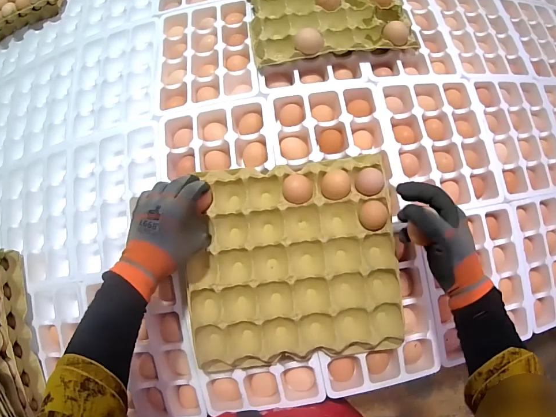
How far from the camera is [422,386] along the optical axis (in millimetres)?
1266

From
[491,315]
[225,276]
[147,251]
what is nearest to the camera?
[491,315]

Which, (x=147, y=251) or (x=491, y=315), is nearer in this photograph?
(x=491, y=315)

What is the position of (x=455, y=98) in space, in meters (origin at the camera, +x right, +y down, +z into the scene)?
(0.321, -0.212, 0.579)

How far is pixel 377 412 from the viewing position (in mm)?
1300

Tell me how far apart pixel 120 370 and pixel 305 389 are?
290 millimetres

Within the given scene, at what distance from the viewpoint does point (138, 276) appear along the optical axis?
14.80 inches

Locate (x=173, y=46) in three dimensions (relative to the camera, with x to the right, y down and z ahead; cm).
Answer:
(-21.1, -31.0, 61.6)

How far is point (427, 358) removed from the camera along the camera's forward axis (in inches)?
19.85

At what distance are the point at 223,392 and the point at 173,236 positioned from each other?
0.269 metres

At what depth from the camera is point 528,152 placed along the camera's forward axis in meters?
0.559

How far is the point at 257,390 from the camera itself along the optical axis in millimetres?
505

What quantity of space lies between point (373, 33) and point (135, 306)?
56.3 cm

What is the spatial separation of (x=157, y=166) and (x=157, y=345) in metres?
0.282

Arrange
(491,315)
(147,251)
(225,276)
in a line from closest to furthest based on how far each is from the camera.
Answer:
1. (491,315)
2. (147,251)
3. (225,276)

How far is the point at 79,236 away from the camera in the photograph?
0.542 metres

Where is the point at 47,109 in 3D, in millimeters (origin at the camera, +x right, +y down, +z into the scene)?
(-484, -206, 599)

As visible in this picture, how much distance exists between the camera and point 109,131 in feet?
1.900

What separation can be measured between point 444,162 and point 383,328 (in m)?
0.296

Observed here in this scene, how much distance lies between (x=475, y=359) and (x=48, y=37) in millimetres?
1045

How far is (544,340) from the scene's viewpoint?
1395 millimetres
